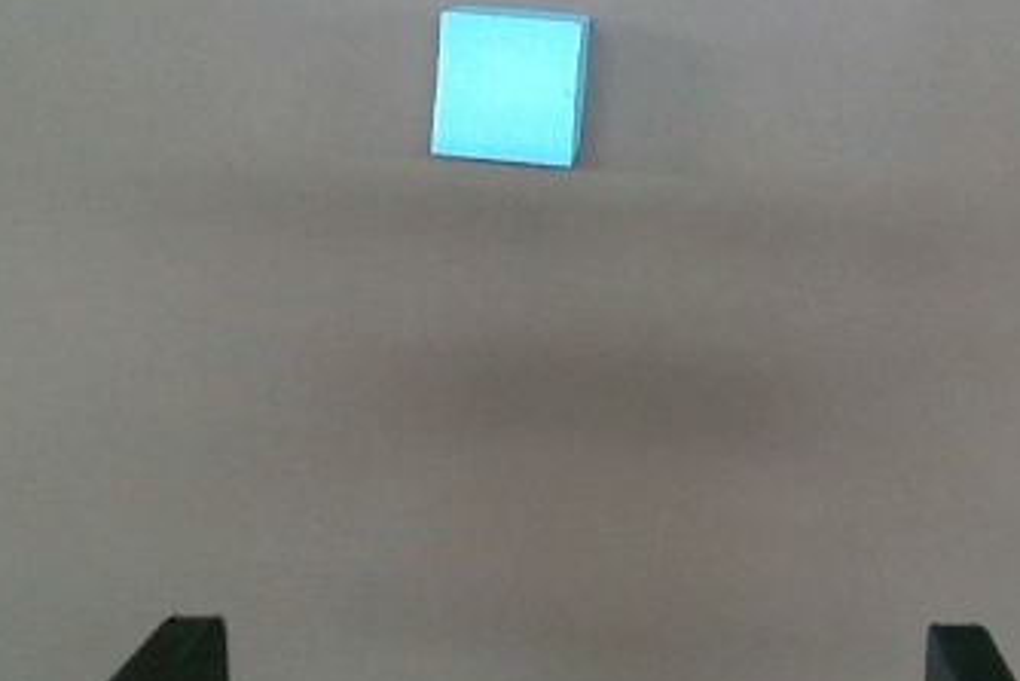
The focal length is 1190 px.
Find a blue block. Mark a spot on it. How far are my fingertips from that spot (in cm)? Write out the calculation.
Where the fingertips would meet: pixel (582, 647), depth ≈ 16.4 cm
Blue block: pixel (511, 83), depth ≈ 50.5 cm
Ahead = object depth − fingertip depth = 50.5 − 16.4 = 34.1 cm
Right of the fingertips ≈ -5.2 cm
Down from the fingertips ≈ -11.1 cm
Straight-line distance = √(ahead² + right² + down²) = √(34.1² + (-5.2)² + (-11.1)²) = 36.2 cm
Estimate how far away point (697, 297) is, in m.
0.58
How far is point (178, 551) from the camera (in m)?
0.61
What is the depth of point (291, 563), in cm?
60.6
